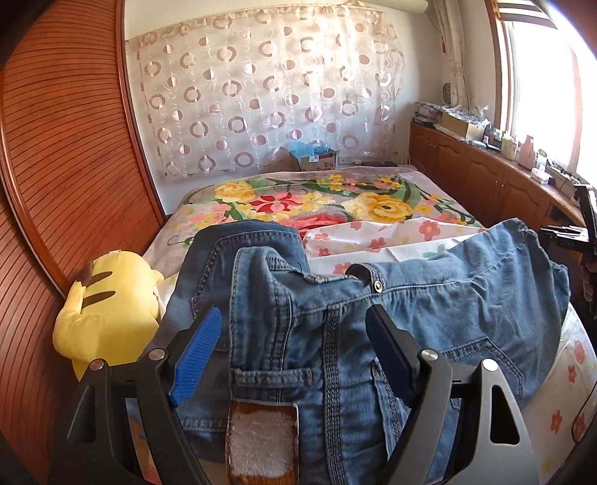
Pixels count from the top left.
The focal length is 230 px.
Could you check which is nearer to the camera, the spot at (225,128) or the jeans at (336,336)? The jeans at (336,336).
Distance, the yellow plush toy at (108,306) to the spot at (481,189)? Roughly 193.5 cm.
Find the distance between the spot at (134,171) and the camera. Roughly 80.4 cm.
Can you tell how far the yellow plush toy at (108,306) is from the camera? Roughly 36.2 cm.
